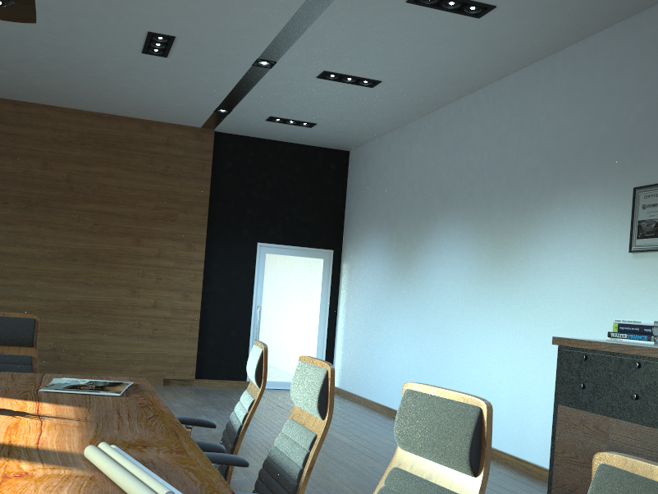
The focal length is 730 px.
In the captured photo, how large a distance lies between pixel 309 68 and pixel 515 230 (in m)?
2.64

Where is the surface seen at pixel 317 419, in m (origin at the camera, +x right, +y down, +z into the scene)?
(-0.04, 0.64, 2.66)

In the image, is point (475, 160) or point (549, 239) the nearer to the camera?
point (549, 239)

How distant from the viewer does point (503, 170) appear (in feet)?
23.7

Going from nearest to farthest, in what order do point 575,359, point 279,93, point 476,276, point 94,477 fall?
point 94,477
point 575,359
point 476,276
point 279,93

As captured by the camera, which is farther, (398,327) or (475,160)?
(398,327)

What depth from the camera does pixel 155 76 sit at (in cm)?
819

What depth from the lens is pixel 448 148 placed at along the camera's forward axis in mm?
8344

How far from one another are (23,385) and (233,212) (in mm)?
7142

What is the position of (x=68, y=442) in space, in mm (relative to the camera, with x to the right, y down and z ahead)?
(-885, 664, 2406)

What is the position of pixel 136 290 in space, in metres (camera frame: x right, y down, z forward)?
(-2.69, 0.61, 10.07)

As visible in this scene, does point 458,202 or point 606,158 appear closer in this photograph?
point 606,158

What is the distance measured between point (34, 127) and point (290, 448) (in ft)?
27.3

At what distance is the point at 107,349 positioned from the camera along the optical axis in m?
9.89

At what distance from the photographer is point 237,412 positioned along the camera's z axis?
3.56 meters

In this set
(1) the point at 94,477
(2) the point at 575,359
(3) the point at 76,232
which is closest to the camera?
(1) the point at 94,477

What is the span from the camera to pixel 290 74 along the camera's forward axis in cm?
777

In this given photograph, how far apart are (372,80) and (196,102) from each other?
254 centimetres

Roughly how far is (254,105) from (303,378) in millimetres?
6737

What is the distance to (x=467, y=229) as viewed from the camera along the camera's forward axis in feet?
25.4

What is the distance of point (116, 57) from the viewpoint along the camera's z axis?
25.0 feet

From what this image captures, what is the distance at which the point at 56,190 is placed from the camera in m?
9.78

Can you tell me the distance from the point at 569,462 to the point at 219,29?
15.2 feet
